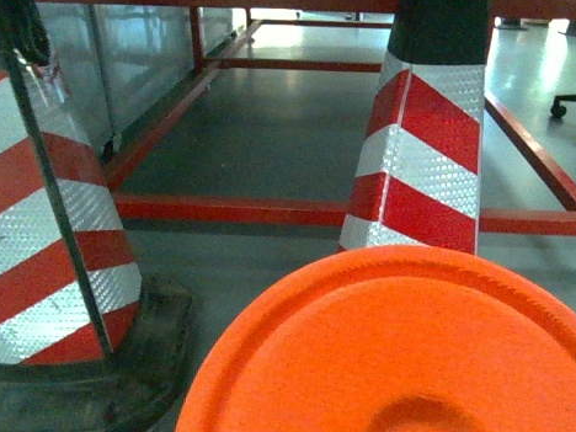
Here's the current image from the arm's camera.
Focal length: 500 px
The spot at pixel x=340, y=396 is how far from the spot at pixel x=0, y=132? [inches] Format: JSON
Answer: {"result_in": 25.0}
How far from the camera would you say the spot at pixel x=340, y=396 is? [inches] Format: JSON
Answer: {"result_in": 2.7}
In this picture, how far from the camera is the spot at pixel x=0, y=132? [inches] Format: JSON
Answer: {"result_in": 23.4}
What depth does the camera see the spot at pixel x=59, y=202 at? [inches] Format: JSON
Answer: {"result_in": 24.9}
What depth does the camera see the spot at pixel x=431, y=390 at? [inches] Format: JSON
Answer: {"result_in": 2.7}
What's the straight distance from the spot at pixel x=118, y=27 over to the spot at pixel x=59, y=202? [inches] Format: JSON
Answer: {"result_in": 42.6}
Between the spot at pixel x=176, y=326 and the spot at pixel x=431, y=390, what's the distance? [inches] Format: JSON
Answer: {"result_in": 32.4}
